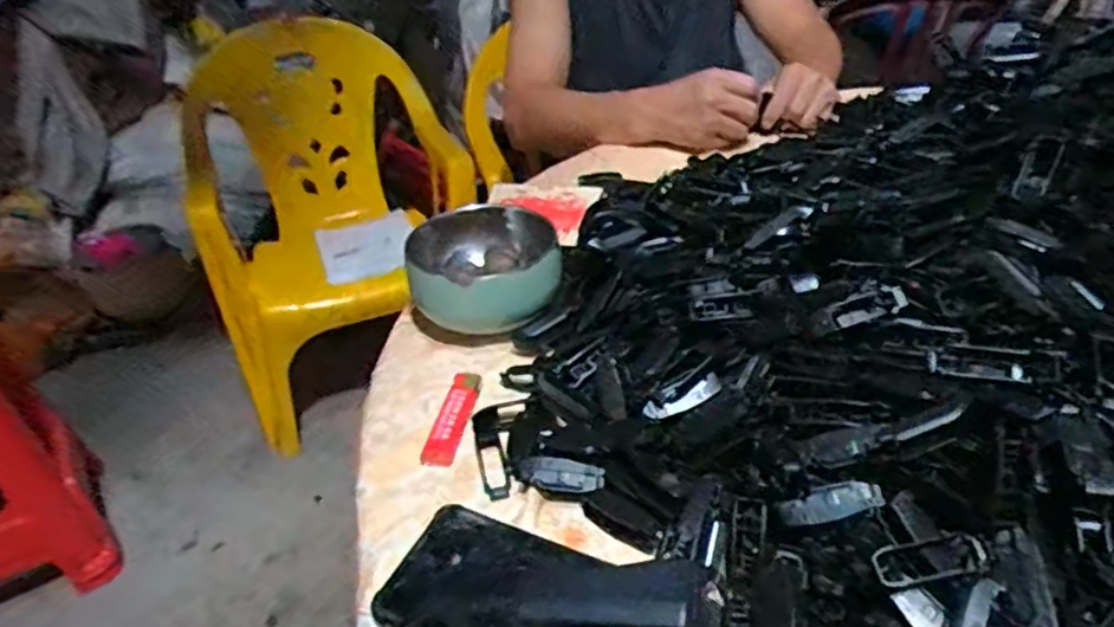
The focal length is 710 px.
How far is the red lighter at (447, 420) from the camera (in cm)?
47.9
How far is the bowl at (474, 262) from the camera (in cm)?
56.6
